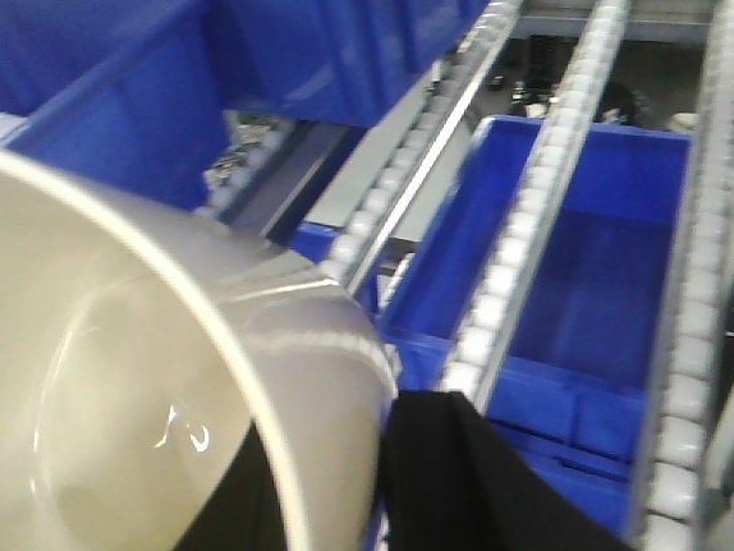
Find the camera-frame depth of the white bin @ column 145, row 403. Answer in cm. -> 17.2 centimetres from the camera.
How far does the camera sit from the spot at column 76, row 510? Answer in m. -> The camera is 0.164 metres from the spot at column 76, row 510.
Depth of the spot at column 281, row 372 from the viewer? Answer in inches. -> Around 3.1 inches.
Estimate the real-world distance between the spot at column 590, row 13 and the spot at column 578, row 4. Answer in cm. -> Around 2.1 centimetres, point to point.
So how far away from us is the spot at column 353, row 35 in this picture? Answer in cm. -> 60.8 centimetres from the camera.
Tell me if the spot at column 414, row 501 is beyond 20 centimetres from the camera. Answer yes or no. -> no
